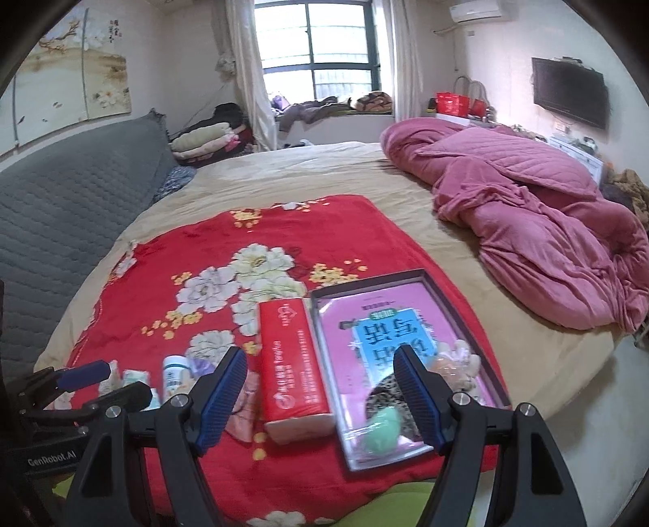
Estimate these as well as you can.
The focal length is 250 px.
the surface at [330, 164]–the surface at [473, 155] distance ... 752 millimetres
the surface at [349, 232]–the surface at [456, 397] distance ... 586 millimetres
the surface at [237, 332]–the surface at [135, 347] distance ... 236 millimetres
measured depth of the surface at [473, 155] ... 655 millimetres
